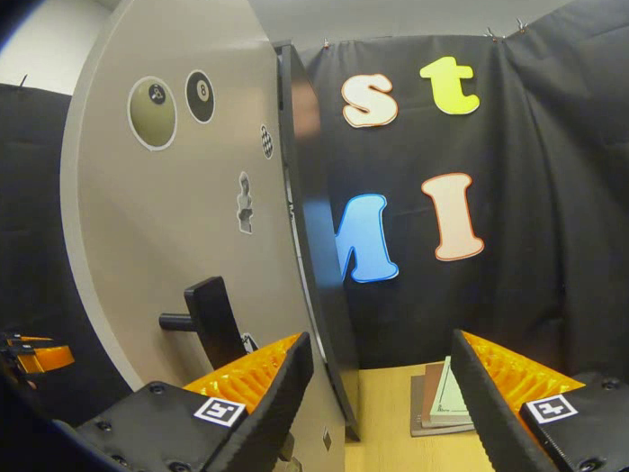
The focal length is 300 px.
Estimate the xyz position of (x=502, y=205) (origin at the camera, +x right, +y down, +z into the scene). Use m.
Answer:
(0.588, -0.103, 0.758)

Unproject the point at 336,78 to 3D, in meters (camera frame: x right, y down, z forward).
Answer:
(0.050, -0.607, 0.847)

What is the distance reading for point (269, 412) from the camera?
8.7cm

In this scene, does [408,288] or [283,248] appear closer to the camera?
[283,248]

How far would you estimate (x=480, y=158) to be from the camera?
2.523 feet

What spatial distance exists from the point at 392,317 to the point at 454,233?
1.194 feet

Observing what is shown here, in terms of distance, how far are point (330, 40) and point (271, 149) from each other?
0.910 metres

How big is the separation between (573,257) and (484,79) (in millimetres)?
763

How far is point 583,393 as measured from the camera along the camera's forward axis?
50 millimetres

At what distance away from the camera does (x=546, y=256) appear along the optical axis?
674 millimetres

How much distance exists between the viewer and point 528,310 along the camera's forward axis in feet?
2.376

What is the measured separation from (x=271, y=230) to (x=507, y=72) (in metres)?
1.021

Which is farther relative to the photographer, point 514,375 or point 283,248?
point 283,248

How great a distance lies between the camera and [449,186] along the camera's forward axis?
0.801 meters

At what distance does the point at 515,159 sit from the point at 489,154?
88 millimetres

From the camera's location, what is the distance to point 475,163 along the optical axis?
77.6cm

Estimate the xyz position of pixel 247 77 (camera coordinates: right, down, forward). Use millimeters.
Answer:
(-95, -218, 302)

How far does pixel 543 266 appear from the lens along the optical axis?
2.245ft

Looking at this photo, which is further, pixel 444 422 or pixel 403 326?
pixel 403 326

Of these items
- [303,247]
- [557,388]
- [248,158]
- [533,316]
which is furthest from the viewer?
[533,316]

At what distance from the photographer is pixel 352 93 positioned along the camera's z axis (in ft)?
2.747

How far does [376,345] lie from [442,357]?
239mm

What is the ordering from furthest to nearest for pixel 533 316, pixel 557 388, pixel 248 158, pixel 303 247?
pixel 533 316
pixel 303 247
pixel 248 158
pixel 557 388
